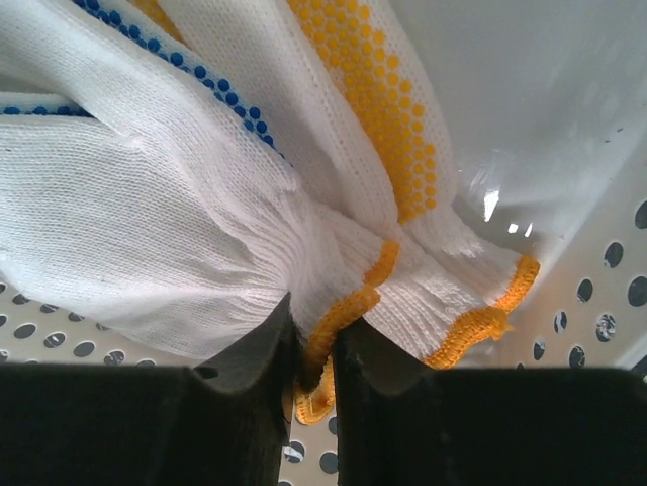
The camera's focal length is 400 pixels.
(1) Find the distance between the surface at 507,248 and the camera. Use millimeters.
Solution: 144 millimeters
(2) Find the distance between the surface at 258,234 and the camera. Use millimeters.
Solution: 132 millimeters
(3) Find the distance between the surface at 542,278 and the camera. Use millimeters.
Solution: 150 millimeters
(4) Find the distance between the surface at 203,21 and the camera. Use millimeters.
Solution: 100 millimeters
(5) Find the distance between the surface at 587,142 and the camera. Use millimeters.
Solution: 118 millimeters
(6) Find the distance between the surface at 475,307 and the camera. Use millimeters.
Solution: 131 millimeters
